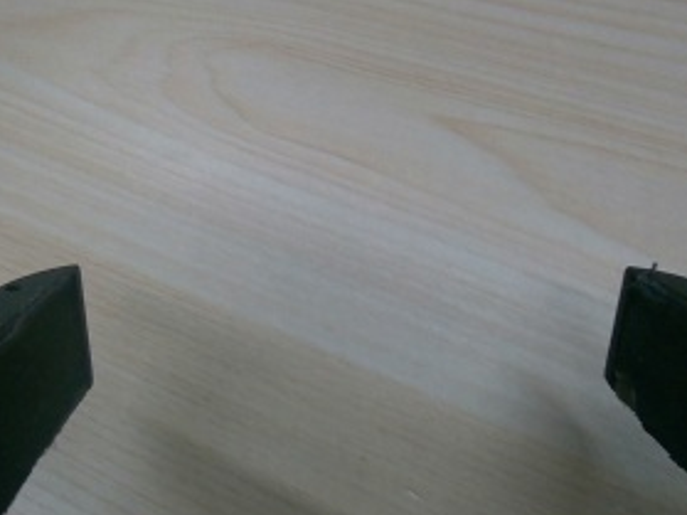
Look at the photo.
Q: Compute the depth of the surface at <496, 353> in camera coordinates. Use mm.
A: 116 mm
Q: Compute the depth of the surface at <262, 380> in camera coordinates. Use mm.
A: 112 mm
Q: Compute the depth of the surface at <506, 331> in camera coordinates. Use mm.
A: 118 mm
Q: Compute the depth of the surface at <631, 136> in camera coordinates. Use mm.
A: 142 mm
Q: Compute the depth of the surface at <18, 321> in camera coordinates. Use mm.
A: 60 mm
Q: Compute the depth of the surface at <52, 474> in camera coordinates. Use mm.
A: 103 mm
